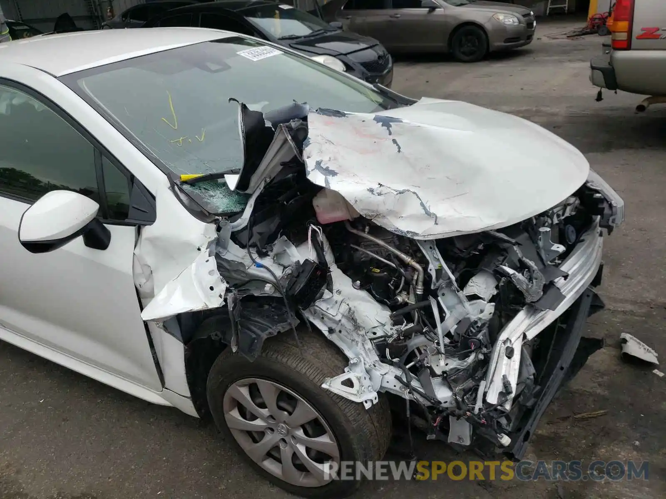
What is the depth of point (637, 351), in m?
2.754
